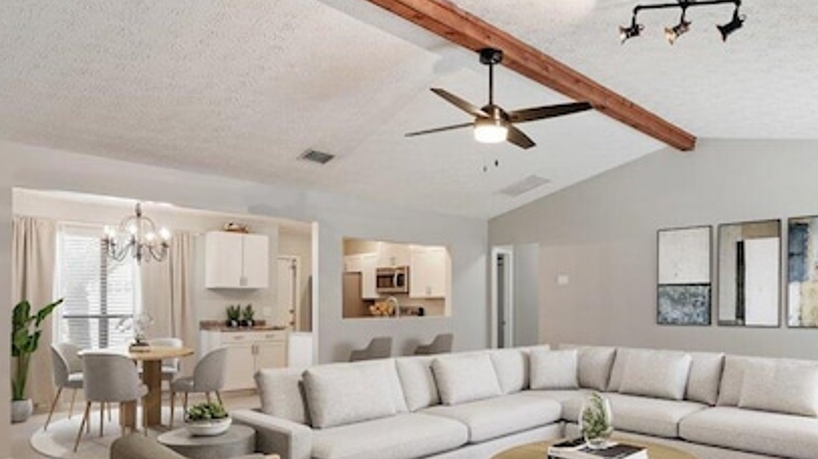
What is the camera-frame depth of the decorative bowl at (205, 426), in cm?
344.1
